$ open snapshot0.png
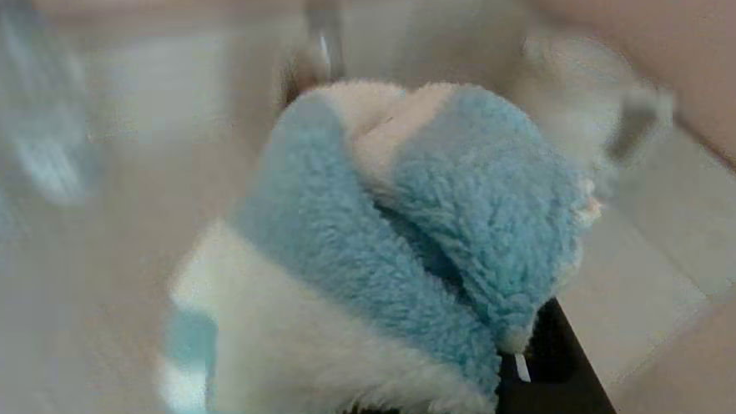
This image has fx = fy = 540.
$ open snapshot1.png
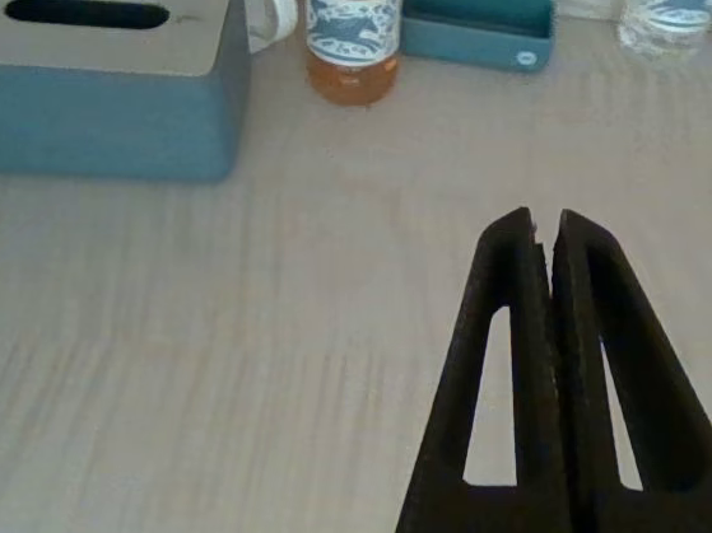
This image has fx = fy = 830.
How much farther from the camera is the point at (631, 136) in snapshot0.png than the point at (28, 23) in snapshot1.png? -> 6.5 inches
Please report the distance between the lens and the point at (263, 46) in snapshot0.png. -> about 26.6 inches
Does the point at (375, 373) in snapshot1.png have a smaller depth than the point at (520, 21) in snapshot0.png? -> yes
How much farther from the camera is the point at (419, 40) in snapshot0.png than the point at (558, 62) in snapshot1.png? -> 7.3 inches
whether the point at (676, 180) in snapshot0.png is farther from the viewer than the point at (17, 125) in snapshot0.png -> yes
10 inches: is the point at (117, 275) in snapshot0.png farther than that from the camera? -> yes
